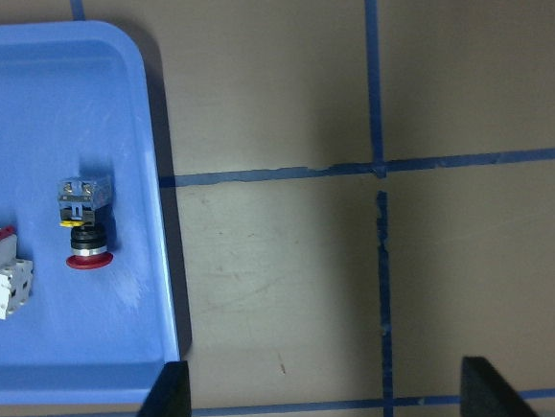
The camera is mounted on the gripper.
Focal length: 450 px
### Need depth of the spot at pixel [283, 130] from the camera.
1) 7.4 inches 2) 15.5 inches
2

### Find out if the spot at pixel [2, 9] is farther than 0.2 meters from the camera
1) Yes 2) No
1

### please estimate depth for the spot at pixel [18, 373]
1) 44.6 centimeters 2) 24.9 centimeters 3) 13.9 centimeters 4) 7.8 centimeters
1

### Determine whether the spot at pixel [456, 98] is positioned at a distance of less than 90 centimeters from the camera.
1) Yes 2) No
1

